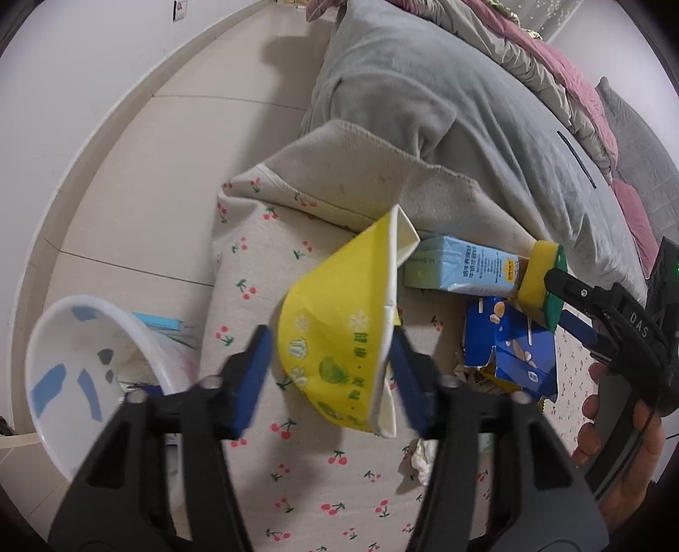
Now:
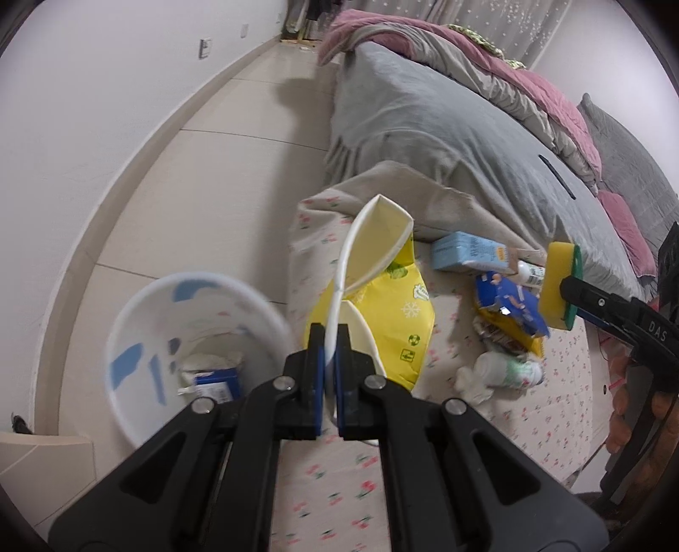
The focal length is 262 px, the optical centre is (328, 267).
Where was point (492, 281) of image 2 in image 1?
[492, 316]
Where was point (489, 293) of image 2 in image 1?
[484, 335]
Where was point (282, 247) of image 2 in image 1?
hidden
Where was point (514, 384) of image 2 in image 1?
hidden
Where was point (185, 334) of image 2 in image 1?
[115, 343]
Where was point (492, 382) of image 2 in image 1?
hidden
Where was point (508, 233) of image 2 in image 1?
[523, 238]
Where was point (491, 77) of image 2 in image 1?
[504, 41]
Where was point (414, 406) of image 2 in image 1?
on the gripper
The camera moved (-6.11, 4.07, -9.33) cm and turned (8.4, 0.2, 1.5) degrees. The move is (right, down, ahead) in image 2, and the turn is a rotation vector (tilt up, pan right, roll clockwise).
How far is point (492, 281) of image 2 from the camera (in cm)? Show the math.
Same point in image 1: (492, 316)
Lens distortion: too large to triangulate
Depth by eye ≈ 24.8 cm
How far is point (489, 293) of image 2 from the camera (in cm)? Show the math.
Same point in image 1: (484, 335)
Lens distortion: too large to triangulate
Depth by eye ≈ 23.7 cm
